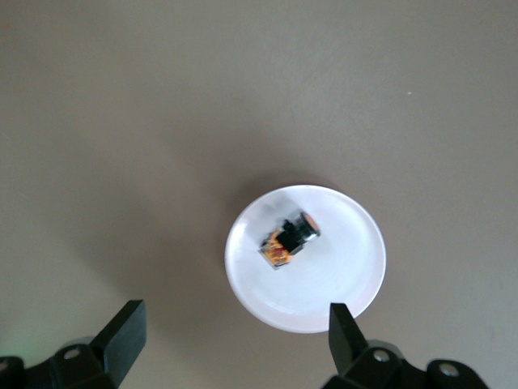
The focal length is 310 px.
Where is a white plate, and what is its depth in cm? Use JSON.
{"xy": [338, 267], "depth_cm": 37.6}
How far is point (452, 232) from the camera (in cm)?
35.7
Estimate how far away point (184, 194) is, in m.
0.384
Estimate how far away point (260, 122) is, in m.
0.355
